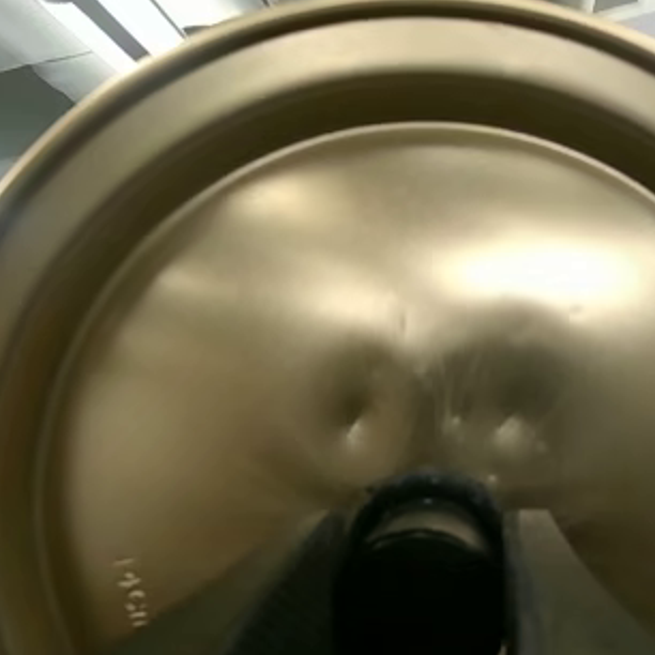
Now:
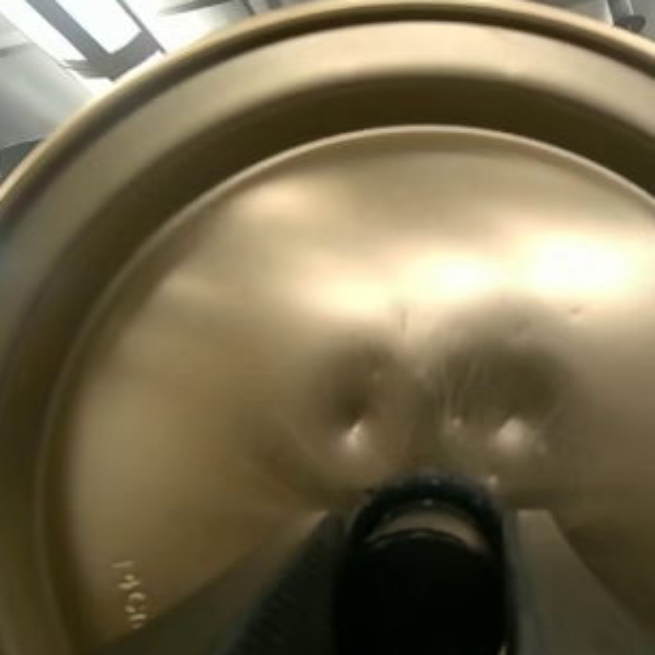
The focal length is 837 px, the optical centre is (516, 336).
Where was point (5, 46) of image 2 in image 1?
out of view
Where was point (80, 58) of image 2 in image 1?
out of view
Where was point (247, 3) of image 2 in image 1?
out of view
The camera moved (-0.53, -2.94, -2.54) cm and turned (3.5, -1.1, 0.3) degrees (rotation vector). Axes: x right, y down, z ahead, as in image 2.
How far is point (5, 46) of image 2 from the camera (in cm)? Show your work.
Match in image 1: out of view, so can't triangulate
Depth by eye: about 265.3 cm
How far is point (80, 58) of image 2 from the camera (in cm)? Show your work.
Match in image 1: out of view, so can't triangulate
Depth by eye: about 241.1 cm
